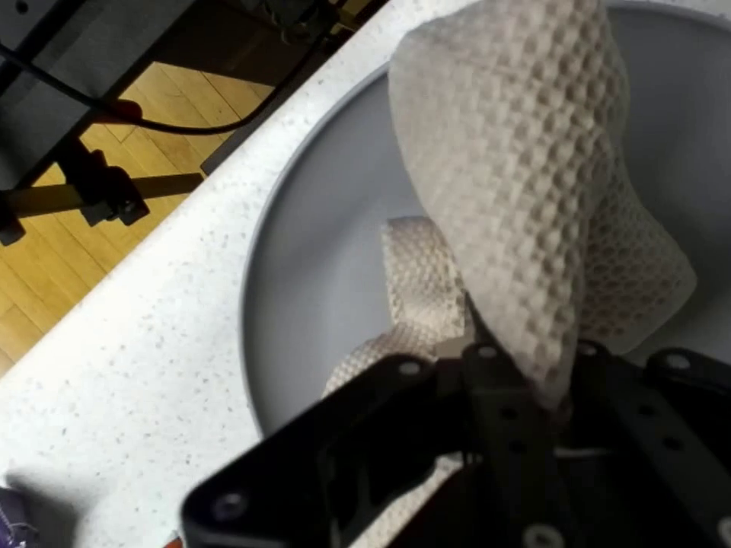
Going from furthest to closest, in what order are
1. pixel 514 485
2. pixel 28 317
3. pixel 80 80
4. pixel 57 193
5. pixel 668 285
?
1. pixel 28 317
2. pixel 57 193
3. pixel 80 80
4. pixel 668 285
5. pixel 514 485

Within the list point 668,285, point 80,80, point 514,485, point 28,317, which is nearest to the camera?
point 514,485

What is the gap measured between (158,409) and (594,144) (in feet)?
0.759

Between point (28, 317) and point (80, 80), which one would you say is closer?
point (80, 80)

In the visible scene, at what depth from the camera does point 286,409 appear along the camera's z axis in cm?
26.0

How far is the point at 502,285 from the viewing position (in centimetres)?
13.9

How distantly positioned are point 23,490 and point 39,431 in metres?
0.037

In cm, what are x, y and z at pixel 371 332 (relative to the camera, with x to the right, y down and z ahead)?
(0.3, 2.6, 24.7)

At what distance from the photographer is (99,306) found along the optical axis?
0.906 feet

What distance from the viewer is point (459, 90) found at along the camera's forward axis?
0.487 feet

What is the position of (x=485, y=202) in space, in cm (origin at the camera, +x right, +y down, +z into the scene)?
(3.1, -1.9, 14.4)

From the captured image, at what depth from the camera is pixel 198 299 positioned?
0.863 ft

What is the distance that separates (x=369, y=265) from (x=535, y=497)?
0.169m

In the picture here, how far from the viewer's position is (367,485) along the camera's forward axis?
110 mm

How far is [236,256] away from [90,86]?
151 millimetres

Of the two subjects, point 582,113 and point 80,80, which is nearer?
point 582,113

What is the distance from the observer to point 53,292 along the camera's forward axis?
1.257 m

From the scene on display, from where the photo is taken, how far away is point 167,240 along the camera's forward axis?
10.46 inches

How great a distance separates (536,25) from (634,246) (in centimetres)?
8.1

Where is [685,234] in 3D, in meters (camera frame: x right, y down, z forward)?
(0.124, -0.015, 0.208)

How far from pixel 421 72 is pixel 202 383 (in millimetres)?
182

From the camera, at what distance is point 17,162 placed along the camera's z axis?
34.5cm

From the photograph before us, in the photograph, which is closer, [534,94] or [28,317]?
[534,94]
